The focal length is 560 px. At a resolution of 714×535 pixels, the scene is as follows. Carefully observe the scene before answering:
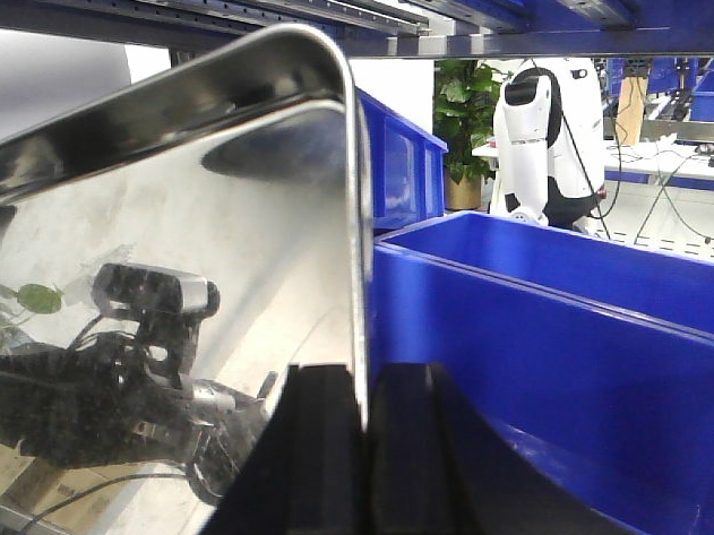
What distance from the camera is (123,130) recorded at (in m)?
0.22

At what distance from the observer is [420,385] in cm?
10.6

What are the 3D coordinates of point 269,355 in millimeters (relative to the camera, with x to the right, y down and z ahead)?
(-29, 30, 192)

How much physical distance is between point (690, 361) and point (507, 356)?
17.8cm

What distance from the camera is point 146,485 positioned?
22.2 centimetres

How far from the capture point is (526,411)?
24.96 inches

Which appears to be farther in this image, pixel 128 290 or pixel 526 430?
pixel 526 430

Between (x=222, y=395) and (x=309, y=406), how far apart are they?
0.12m

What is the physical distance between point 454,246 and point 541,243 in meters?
0.13

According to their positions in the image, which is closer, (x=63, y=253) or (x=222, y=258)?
(x=222, y=258)

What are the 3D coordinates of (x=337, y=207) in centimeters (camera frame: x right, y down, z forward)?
(-0.6, -2.0, 18.7)

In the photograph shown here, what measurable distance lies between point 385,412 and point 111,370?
171mm

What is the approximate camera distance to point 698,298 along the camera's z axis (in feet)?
2.35

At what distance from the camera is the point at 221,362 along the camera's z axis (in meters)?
0.20

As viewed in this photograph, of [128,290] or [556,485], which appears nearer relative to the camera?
[556,485]

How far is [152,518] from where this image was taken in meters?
0.21

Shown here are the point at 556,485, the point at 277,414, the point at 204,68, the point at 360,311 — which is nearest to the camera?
the point at 556,485

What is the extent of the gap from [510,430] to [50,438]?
52.7 centimetres

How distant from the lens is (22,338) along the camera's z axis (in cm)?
25.7

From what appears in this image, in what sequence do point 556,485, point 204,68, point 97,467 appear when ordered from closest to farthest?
point 556,485 → point 204,68 → point 97,467

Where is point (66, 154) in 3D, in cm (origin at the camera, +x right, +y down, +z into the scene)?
(-12.1, -4.7, 23.4)

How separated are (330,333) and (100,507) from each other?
0.404 feet

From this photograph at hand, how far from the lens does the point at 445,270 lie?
0.62 m
